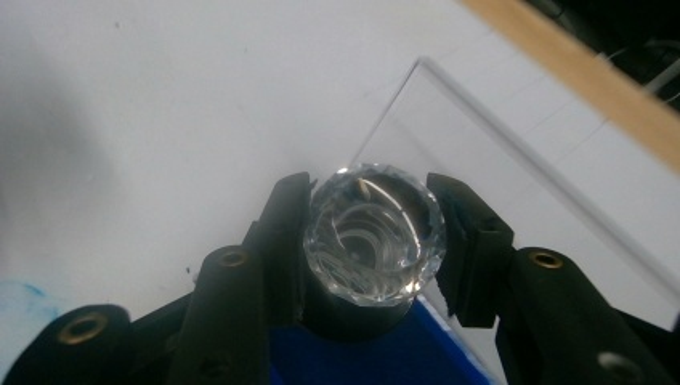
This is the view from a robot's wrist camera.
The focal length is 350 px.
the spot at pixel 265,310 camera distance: 6.3 cm
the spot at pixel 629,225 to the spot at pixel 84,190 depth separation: 3.6 cm
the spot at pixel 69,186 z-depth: 19.1 cm
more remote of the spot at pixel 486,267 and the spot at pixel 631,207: the spot at pixel 631,207
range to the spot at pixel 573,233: 21.9 cm
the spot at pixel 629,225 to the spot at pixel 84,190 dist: 33.4 cm
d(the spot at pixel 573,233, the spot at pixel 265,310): 22.4 cm
